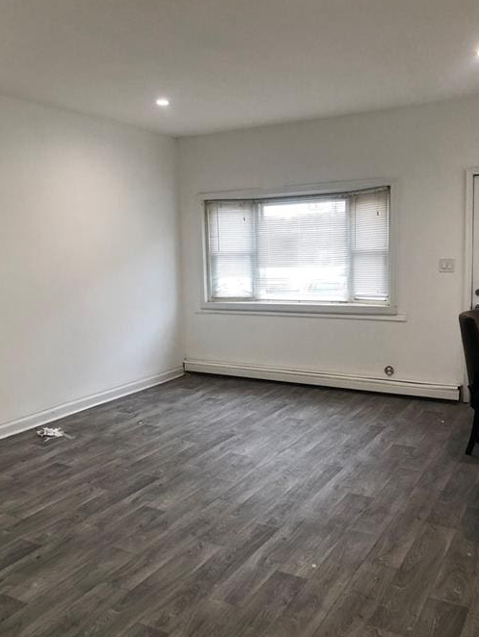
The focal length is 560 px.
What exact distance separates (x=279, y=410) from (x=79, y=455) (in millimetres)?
1741

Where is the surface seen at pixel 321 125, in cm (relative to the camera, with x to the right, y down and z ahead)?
(77, -182, 529)

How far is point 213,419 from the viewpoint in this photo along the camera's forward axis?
4614 millimetres

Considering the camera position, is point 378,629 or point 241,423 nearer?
point 378,629

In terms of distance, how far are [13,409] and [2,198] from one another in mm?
1608

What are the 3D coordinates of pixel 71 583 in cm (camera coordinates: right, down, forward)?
(-70, 111, 234)

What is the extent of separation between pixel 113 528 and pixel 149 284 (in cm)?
329

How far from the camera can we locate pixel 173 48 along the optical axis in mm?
3276

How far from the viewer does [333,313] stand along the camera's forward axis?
213 inches

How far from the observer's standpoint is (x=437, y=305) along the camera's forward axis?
4.93m

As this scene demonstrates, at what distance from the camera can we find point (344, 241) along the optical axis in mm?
5403

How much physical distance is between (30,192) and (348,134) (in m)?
2.85

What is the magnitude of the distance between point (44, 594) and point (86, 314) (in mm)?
2998

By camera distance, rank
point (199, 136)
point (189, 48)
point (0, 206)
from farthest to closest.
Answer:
point (199, 136)
point (0, 206)
point (189, 48)

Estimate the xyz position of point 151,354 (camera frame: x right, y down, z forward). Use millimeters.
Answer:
(-912, 375, 5827)

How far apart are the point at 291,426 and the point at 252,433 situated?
1.10ft

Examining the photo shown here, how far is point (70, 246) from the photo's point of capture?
15.7 ft

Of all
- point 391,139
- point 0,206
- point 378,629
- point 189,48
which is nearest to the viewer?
point 378,629

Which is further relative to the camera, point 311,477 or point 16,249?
point 16,249

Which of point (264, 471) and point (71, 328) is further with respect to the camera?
point (71, 328)

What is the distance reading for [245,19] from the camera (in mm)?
2886

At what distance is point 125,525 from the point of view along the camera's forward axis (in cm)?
283

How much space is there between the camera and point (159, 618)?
211 cm
